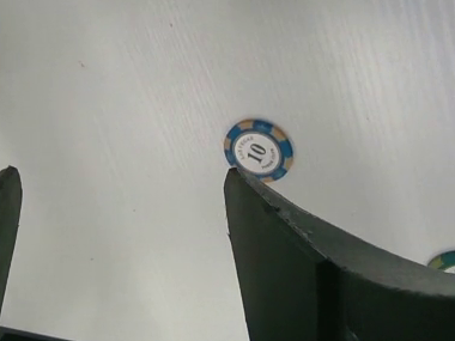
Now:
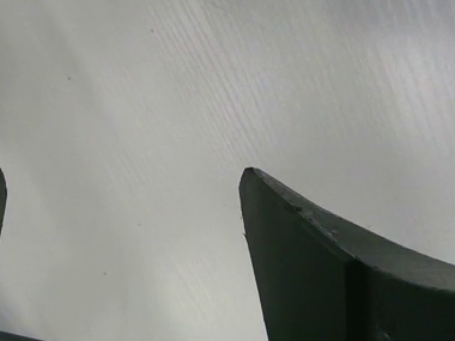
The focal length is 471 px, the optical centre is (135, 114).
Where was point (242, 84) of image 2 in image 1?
[250, 79]
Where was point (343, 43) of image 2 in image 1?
[345, 47]
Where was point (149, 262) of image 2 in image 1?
[138, 248]
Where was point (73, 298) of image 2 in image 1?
[54, 284]
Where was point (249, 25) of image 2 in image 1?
[263, 26]
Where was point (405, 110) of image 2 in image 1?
[394, 109]
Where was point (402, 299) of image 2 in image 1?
on the gripper
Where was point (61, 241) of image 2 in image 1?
[50, 225]
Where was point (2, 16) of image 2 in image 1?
[22, 1]
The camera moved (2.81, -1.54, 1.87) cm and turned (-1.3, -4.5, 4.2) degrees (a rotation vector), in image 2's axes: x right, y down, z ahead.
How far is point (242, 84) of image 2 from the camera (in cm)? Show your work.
Same point in image 1: (250, 79)
Lens distortion: small
With the camera's turn undone = (250, 79) rotated by (1.3, 4.5, -4.2) degrees = (287, 57)
Parallax in x = 287 - 242 = 45 px
Pixels from centre = 287 - 135 = 152 px
Depth = (focal length * move right - pixels from centre * move ahead) / parallax = (471 * 2.81 - 152 * 1.87) / 45 = (1323.51 - 284.24) / 45 = 1039.27 / 45 = 23.1 cm
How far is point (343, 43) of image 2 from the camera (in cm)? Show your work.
Same point in image 1: (345, 47)
Lens distortion: small
With the camera's turn undone = (345, 47) rotated by (1.3, 4.5, -4.2) degrees = (386, 16)
Parallax in x = 386 - 343 = 43 px
Pixels from centre = 386 - 135 = 251 px
Depth = (focal length * move right - pixels from centre * move ahead) / parallax = (471 * 2.81 - 251 * 1.87) / 43 = (1323.51 - 469.37) / 43 = 854.14 / 43 = 19.9 cm
